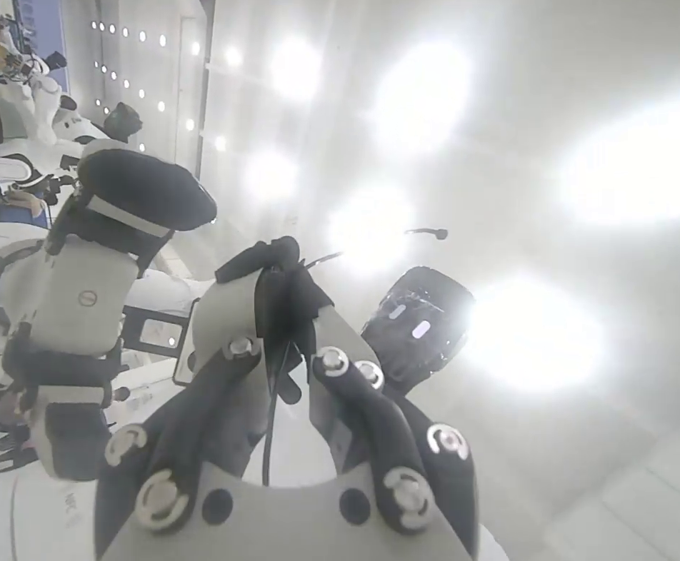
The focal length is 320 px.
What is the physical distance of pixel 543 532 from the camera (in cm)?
405.6

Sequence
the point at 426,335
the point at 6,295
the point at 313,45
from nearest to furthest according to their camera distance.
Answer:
the point at 6,295, the point at 426,335, the point at 313,45

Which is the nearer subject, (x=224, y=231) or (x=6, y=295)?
(x=6, y=295)

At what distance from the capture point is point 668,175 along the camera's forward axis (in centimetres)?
305.0

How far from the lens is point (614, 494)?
11.916ft

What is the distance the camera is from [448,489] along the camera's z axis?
69 millimetres

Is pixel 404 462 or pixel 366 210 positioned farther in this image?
pixel 366 210

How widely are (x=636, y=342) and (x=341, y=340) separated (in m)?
4.228

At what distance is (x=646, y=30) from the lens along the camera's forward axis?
2942mm

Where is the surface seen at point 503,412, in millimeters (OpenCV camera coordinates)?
(1835, 1524, 4035)

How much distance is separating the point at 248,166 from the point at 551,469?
5.494 m

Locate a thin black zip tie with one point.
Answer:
(268, 450)

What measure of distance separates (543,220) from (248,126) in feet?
13.298

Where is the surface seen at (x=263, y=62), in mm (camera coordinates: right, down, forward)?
(-1143, -3151, 4447)

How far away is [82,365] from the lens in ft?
0.440

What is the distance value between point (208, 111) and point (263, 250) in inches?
239.51

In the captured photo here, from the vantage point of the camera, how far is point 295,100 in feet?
14.257

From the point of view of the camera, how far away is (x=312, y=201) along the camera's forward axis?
450.4 centimetres
